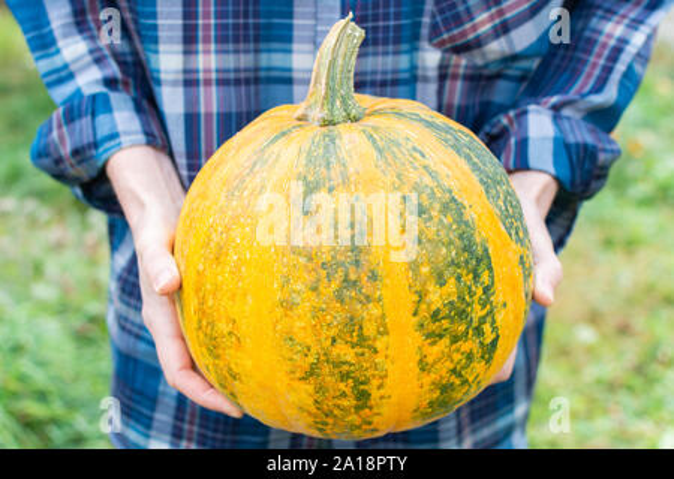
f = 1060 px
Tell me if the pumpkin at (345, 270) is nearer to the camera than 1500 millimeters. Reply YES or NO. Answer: YES.
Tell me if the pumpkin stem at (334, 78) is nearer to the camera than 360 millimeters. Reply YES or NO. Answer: NO.
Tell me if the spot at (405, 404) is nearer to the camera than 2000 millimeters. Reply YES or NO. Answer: YES.
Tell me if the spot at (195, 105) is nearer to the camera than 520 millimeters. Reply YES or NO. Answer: NO.
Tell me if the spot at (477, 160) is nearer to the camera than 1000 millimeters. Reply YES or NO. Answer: YES.
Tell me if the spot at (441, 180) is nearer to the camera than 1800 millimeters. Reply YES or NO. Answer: YES.
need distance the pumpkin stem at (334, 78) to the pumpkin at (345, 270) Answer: Approximately 142 millimeters.
